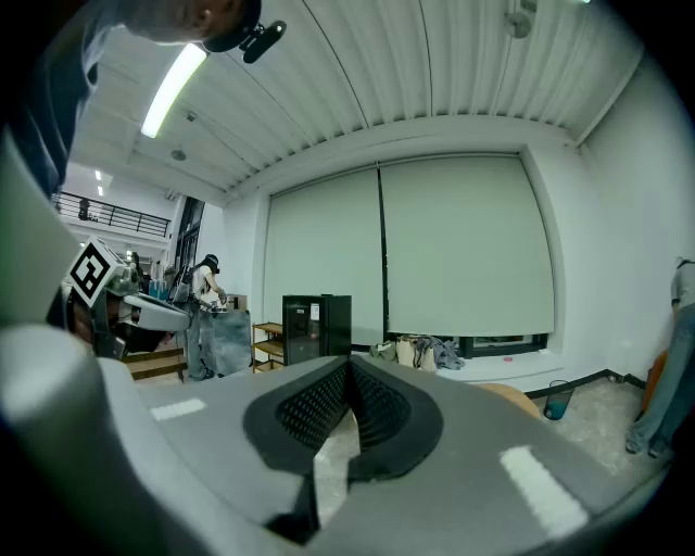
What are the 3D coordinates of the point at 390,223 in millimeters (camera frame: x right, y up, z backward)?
(435, 539, -1679)

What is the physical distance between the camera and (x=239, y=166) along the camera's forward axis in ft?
6.742

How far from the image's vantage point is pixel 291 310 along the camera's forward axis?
1.123 meters

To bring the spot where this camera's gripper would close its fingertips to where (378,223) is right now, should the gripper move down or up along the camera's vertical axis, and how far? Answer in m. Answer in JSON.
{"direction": "up", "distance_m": 0.597}

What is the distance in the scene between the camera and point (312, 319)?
1.041m

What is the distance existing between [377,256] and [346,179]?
1.084 metres

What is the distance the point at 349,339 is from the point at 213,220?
12.744 ft

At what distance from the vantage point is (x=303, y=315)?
1.073 m

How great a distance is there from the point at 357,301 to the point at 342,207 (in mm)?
1117

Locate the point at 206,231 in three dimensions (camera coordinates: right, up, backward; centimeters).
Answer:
(-334.8, 97.9, -306.5)

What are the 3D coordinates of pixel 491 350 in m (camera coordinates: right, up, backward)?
(1.428, -0.774, -1.255)

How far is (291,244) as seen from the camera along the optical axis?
2173 millimetres

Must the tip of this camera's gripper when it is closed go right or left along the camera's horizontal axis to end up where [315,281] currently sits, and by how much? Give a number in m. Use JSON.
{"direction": "left", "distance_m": 0.411}

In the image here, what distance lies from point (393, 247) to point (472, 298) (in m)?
0.921

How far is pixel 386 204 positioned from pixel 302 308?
138.1 centimetres

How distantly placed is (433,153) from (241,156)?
257.7cm

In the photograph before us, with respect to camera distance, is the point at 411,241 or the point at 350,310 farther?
the point at 411,241

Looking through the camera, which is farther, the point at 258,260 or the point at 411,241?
the point at 258,260

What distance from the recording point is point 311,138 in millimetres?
1687

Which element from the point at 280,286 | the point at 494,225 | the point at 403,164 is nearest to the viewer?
the point at 494,225

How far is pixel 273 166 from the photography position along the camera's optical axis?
2.102 m

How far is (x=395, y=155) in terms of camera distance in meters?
1.593

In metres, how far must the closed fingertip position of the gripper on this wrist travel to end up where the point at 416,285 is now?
1.585

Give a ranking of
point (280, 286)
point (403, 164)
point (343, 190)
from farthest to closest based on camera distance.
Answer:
point (280, 286) → point (343, 190) → point (403, 164)

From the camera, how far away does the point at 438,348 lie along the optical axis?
1.170 m

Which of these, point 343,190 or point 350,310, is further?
point 343,190

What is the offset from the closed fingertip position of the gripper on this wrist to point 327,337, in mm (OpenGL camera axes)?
(-135, -354, -896)
